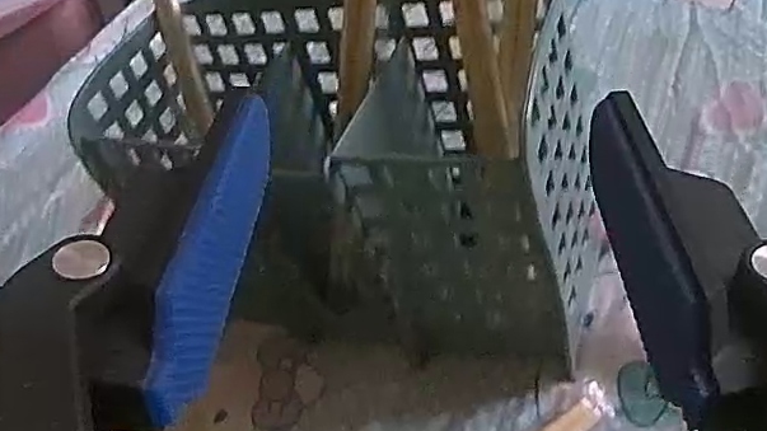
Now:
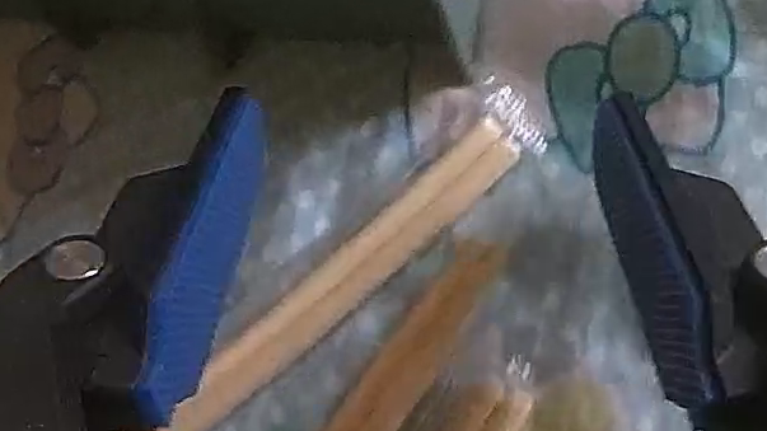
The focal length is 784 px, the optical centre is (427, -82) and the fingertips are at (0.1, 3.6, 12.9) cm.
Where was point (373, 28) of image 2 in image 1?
[517, 350]
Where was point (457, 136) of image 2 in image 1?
[566, 408]
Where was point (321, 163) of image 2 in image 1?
[484, 419]
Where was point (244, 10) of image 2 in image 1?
[442, 335]
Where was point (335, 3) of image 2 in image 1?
[498, 335]
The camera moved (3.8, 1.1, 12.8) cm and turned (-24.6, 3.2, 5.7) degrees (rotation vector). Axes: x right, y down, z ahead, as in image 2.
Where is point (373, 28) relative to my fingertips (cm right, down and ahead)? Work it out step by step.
Same point in image 1: (517, 350)
Lens distortion: too large to triangulate
Estimated depth ≈ 15.6 cm
Right of the camera = (x − centre x) × depth ÷ focal length = (373 − 427) × 15.6 ÷ 784 = -1.1 cm
Down from the camera = (y − centre y) × depth ÷ focal length = (28 − (-82)) × 15.6 ÷ 784 = 2.2 cm
Offset = (right, down, depth) − fingertips = (-1.1, 2.2, 15.6) − (0.1, 3.6, 12.9) = (-1.2, -1.4, 2.7) cm
Would closing now pinch that exact spot? no
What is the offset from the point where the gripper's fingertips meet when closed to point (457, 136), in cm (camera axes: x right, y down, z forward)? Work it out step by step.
Same point in image 1: (566, 408)
Lens distortion: too large to triangulate
Estimated depth ≈ 14.2 cm
Right of the camera ≈ 0.6 cm
Down from the camera ≈ 4.1 cm
Offset = (right, down, depth) − fingertips = (0.6, 4.1, 14.2) − (0.1, 3.6, 12.9) = (0.5, 0.5, 1.3) cm
Would closing now pinch that exact spot? maybe
